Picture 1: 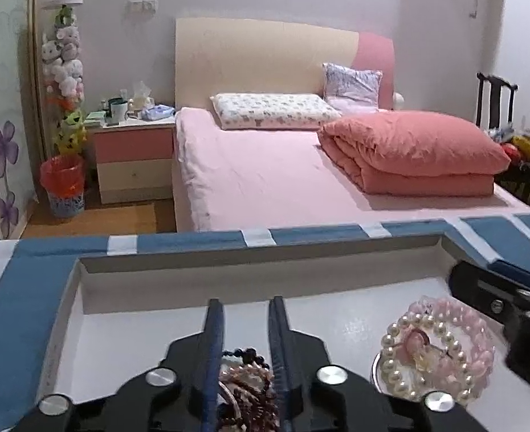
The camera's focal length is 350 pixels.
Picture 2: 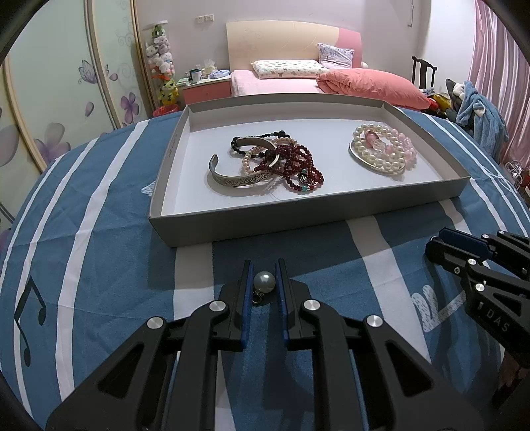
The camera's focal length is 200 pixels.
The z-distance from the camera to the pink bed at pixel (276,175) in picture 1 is 1.25 m.
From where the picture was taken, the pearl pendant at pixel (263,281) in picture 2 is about 0.11 m away.
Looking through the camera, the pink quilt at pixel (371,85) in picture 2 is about 0.88 m away.
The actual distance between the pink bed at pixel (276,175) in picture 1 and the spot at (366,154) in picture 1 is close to 0.33 m.
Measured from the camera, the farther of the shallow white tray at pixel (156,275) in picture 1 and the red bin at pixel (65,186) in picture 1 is the red bin.
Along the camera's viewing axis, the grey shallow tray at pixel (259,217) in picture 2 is 0.13 m out.
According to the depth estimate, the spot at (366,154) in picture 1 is 1.20 m from the camera.
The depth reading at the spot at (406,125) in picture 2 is 0.24 m.
